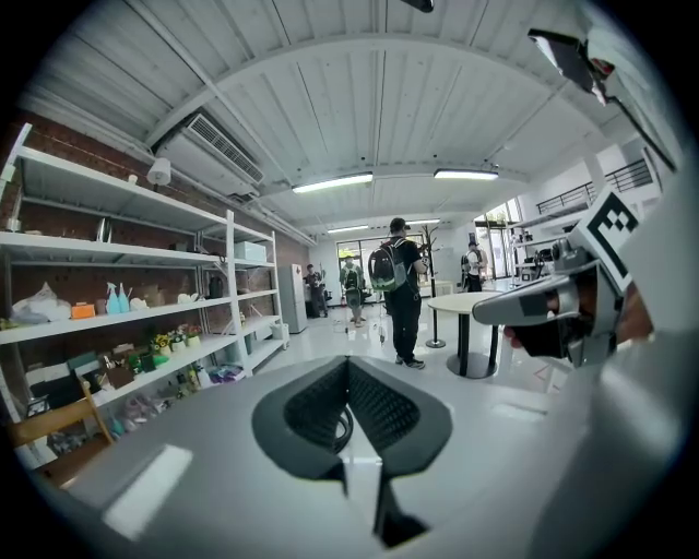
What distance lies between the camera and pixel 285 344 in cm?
252.1

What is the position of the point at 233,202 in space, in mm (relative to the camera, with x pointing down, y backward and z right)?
(-1231, -2162, -1818)

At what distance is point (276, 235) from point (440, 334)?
4.131 meters

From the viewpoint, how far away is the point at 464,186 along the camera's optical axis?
2.968 meters

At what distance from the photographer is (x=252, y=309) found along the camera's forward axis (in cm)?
263.6

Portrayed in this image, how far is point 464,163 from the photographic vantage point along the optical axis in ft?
7.116

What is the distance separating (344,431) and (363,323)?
2851 millimetres

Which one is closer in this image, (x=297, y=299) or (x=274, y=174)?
(x=274, y=174)

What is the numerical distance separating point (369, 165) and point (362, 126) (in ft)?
2.597

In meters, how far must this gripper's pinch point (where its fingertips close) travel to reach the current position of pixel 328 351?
2.543

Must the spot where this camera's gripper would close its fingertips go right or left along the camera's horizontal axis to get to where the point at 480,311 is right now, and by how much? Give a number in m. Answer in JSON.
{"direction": "right", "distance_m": 0.129}

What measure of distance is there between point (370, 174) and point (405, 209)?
8.277 ft

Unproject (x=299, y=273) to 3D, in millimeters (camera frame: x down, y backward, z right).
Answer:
(-158, -3678, -1111)

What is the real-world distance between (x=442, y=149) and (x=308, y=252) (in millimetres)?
4752

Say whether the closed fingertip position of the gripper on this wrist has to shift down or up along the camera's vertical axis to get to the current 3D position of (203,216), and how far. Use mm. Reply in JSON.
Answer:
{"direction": "up", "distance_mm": 648}

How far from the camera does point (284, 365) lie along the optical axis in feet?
6.579

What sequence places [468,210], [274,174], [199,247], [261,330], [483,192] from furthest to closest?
[468,210] > [483,192] > [261,330] > [274,174] > [199,247]

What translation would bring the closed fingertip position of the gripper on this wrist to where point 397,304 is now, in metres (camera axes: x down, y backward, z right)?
(0.181, -1.481, 0.470)

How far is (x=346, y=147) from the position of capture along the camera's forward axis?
190.6 cm

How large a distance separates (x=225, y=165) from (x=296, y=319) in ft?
9.473

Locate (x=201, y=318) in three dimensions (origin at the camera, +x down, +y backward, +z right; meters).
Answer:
(0.456, -1.581, -1.767)

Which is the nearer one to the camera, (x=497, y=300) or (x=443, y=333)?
(x=497, y=300)

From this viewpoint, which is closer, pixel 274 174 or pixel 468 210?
pixel 274 174

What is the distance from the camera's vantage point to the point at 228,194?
2.011 m

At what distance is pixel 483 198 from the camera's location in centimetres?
347.9

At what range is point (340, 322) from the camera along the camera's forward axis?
12.990 ft

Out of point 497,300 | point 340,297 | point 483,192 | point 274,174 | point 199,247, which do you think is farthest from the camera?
point 340,297
